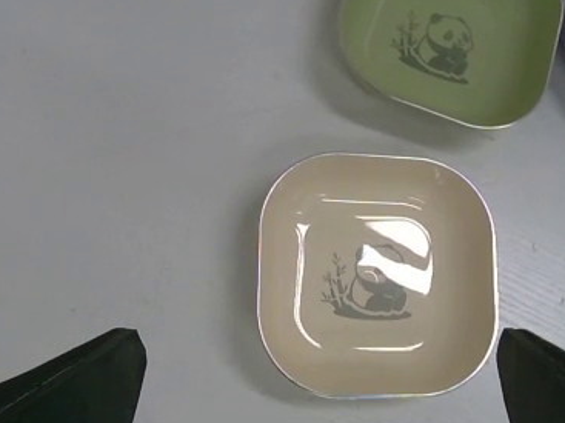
If the robot was trying to centre the cream panda-printed plate at column 376, row 245, did its aim overshoot to the left?
[a] yes [b] no
[a] yes
To centre the cream panda-printed plate at column 376, row 245 in the photo, should the camera be panned right or left?
[a] right [b] left
[a] right
